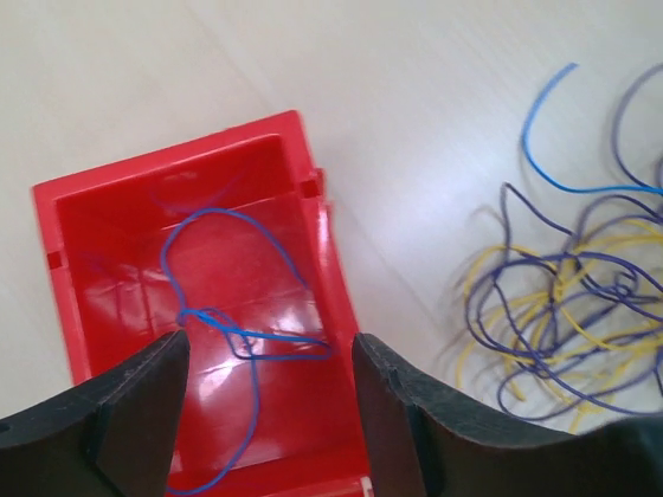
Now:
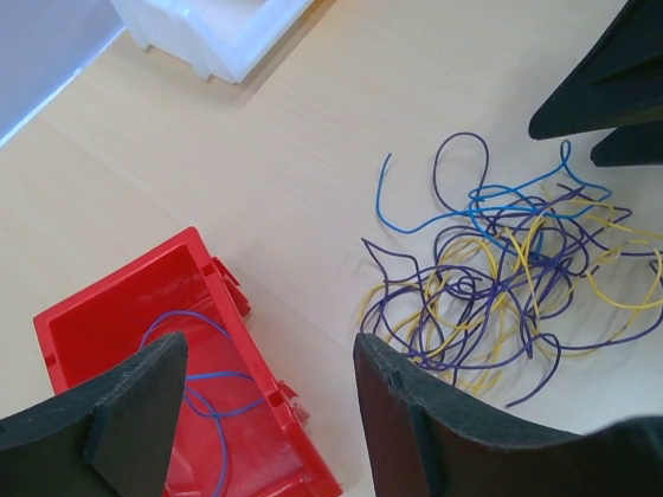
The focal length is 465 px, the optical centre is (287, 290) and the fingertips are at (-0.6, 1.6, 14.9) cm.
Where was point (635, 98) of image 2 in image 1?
out of view
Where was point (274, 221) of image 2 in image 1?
[378, 115]
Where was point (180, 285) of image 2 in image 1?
[242, 179]
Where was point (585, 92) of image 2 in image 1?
out of view
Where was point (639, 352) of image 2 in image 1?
out of view
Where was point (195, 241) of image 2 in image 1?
[294, 137]
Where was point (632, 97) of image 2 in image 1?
out of view
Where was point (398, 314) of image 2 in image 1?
[514, 290]
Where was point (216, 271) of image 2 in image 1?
[318, 194]
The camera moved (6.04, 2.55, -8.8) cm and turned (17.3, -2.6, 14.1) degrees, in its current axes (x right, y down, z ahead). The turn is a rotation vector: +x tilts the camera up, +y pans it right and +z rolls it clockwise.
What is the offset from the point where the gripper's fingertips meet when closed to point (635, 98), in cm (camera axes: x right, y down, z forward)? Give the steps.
In image 1: out of view, so can't triangulate
Depth ≈ 20.9 cm
Right of the camera ≈ 15.9 cm
Down from the camera ≈ -8.8 cm
From the fingertips = (right, down, depth) - fingertips = (15.9, -8.8, 20.9) - (-0.6, 1.6, 14.9) = (16.5, -10.4, 6.0) cm
Between the fingers? no
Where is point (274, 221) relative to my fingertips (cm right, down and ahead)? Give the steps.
In image 1: (378, 115)
Lens distortion: small
Corrected for the turn = (378, 115) rotated by (-17.3, 2.6, -14.1) degrees = (367, 243)
Shift in x = 367 - 274 = 93 px
Pixels from centre = 367 - 287 = 80 px
Depth = (focal length · move right - pixels from centre · move ahead) / shift = (465 · 6.04 - 80 · (-8.8)) / 93 = (2808.6 - (-704)) / 93 = 3512.6 / 93 = 37.8 cm
Right of the camera = (x - centre x) · depth / focal length = (274 - 287) · 37.8 / 465 = -1.1 cm
Down from the camera = (y - centre y) · depth / focal length = (221 - 290) · 37.8 / 465 = -5.6 cm
From the fingertips = (right, down, depth) - fingertips = (-1.1, -5.6, 37.8) - (-0.6, 1.6, 14.9) = (-0.5, -7.2, 22.9) cm
Between the fingers? no
